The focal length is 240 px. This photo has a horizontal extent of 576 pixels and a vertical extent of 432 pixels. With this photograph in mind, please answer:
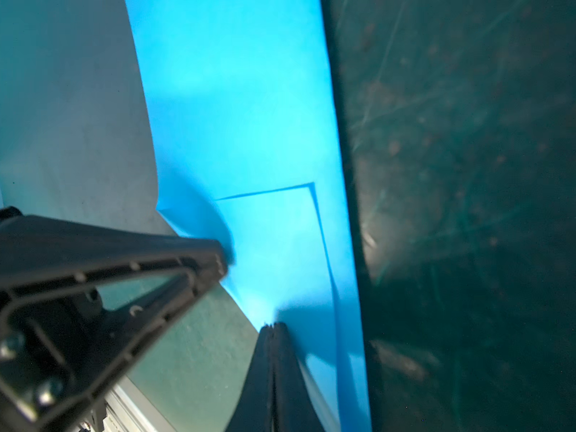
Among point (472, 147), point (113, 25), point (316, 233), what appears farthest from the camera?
point (113, 25)

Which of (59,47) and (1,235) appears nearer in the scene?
(1,235)

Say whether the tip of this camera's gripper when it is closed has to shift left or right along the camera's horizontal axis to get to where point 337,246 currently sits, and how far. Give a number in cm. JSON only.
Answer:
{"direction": "right", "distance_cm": 2.4}

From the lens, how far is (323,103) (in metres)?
0.07

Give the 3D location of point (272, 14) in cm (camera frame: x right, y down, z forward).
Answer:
(-0.5, -5.8, 7.1)

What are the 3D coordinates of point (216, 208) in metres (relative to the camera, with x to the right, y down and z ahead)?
(-0.031, -0.003, 0.102)

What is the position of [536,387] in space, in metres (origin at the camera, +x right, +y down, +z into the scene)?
(0.056, 0.037, 0.063)

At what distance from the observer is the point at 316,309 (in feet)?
0.28

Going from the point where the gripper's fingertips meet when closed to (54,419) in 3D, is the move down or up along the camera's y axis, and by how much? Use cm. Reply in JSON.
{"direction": "down", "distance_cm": 1.7}

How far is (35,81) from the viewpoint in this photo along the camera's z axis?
189mm

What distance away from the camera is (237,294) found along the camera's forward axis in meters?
0.11

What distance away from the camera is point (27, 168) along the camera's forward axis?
24.8 centimetres

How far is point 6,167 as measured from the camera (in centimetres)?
30.6

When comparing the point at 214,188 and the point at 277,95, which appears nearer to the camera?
the point at 277,95

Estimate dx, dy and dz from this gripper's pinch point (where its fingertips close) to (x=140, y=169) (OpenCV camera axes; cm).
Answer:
(-7.4, -7.0, 3.2)

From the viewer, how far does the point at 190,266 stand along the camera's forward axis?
0.09 meters

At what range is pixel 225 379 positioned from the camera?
0.13m

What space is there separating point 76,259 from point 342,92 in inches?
3.69

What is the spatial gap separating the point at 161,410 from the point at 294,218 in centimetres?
18.7

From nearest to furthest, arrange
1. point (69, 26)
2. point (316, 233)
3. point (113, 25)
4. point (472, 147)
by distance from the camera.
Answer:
point (472, 147) < point (316, 233) < point (113, 25) < point (69, 26)

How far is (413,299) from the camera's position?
0.07m

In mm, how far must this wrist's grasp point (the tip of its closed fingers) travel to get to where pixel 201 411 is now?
89

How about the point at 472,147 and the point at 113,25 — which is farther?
the point at 113,25

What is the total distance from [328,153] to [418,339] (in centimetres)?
5.6

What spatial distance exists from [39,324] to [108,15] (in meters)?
0.14

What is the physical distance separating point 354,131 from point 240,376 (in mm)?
115

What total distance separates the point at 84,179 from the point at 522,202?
0.24 meters
